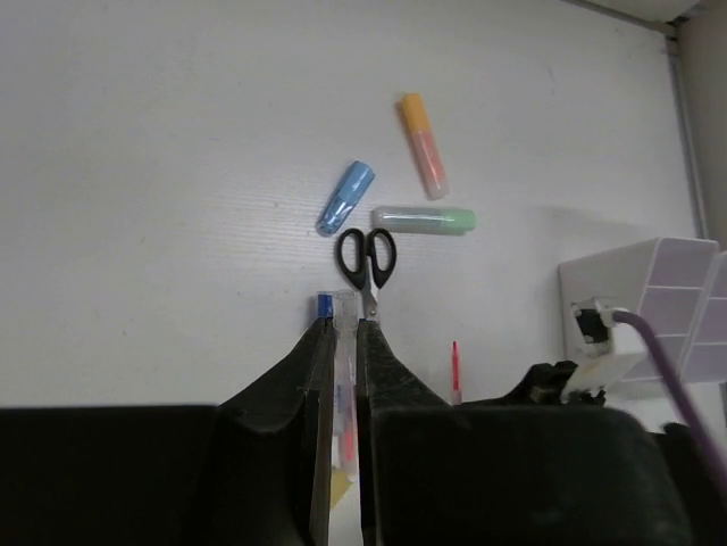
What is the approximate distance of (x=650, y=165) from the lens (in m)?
0.66

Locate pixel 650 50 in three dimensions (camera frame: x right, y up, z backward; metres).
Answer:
(0.449, 0.362, -0.696)

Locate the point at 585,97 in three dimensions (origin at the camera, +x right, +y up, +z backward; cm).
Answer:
(30.9, 25.7, -62.2)

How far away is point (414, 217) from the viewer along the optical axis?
471mm

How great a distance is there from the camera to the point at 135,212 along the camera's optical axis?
38.3cm

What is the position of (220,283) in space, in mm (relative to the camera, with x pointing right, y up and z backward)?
(-132, -4, -401)

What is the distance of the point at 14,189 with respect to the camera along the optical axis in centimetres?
35.1

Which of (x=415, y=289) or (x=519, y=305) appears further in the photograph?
(x=519, y=305)

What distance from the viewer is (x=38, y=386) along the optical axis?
339mm

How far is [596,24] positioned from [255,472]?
808 mm

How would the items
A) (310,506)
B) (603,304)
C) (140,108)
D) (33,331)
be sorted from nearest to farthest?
1. (310,506)
2. (603,304)
3. (33,331)
4. (140,108)

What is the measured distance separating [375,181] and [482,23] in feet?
0.92

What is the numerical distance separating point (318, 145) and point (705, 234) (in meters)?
0.65

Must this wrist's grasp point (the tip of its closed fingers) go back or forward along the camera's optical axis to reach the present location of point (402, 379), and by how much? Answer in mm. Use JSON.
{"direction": "back", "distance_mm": 58}

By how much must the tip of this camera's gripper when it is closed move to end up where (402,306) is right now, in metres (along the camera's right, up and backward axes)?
(0.043, -0.012, -0.317)

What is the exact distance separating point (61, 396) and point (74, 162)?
0.629 ft

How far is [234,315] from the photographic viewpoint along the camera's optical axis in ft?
1.32

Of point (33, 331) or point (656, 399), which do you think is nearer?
point (33, 331)

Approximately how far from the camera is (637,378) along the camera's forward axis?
494mm

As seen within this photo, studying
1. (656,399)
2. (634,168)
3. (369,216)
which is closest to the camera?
(369,216)

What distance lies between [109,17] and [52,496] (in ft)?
1.61

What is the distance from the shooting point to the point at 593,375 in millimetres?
307

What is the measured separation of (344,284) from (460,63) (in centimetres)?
32.0

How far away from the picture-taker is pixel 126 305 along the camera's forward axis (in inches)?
14.55

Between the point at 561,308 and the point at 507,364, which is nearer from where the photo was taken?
the point at 507,364

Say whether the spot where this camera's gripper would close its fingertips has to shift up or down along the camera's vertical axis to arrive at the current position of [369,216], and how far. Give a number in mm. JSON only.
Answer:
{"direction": "up", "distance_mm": 82}

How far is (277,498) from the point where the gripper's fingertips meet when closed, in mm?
92
